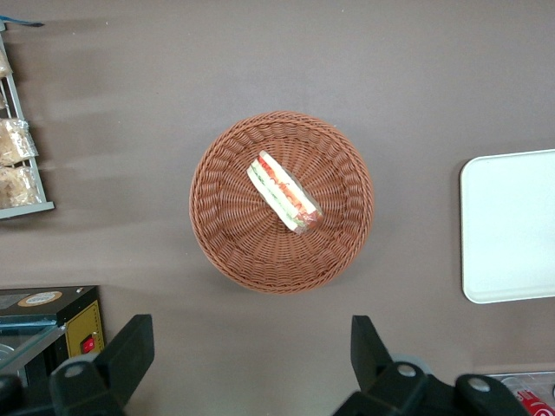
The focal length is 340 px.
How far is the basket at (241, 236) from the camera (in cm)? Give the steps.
Real size: about 29.1 cm
Edges: (217, 267), (346, 138)
Size in the image = sqrt((346 - 217)^2 + (267 - 138)^2) = 182 px
Depth = focal length * real size / size in the image = 340 * 29.1 / 182 = 54.4 cm
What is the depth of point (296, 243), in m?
0.588
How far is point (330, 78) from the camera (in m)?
0.559
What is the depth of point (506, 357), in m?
0.633
